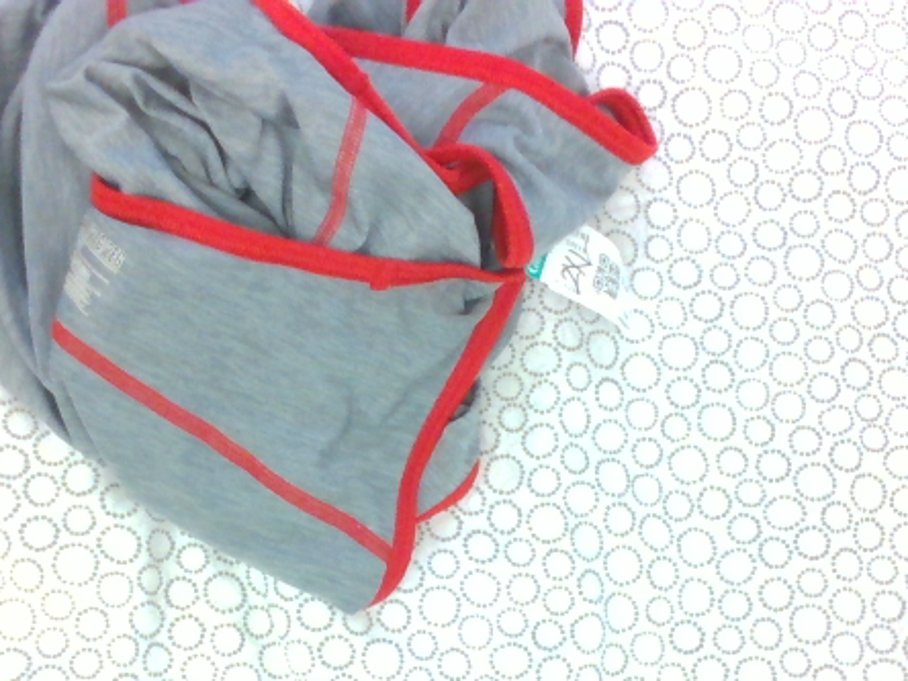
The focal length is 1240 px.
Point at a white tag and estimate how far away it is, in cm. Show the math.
Pixel: (589, 277)
Opposite edges: (577, 302), (610, 241)
Size in the image = √((610 − 577)² + (302 − 241)²) = 69 px
True size ≈ 3.1 cm
Distance = focal length × true size ÷ size in the image = 1240 × 3.1 ÷ 69 = 55.7 cm
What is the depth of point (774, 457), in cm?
53.4
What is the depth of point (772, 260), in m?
0.539
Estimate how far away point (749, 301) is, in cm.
53.8
